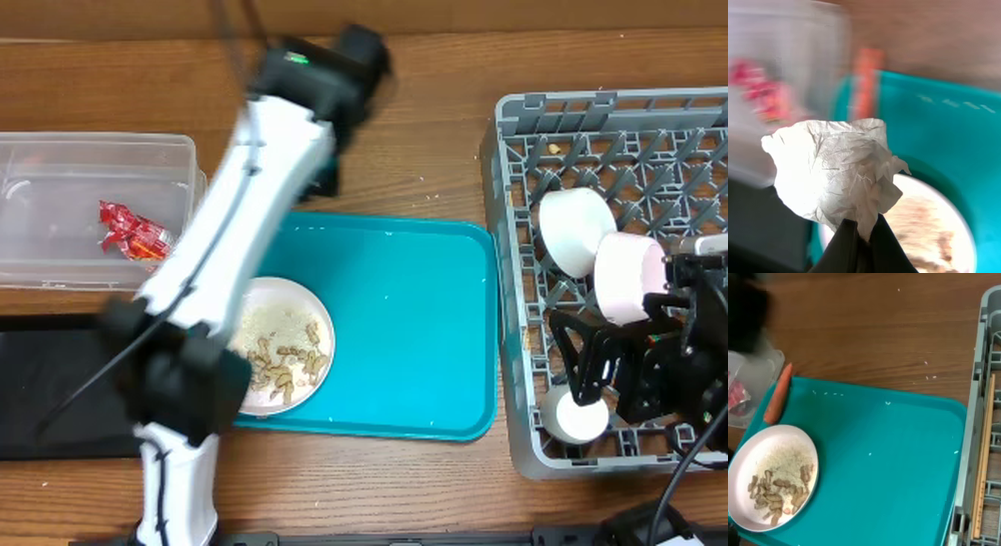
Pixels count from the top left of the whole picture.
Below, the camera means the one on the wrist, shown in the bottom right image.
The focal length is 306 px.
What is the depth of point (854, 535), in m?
0.450
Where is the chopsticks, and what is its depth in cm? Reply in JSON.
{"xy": [983, 463], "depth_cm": 41.9}
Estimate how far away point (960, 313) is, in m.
0.569
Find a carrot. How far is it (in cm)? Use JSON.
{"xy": [779, 391], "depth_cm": 58.8}
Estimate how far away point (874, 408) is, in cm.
53.4
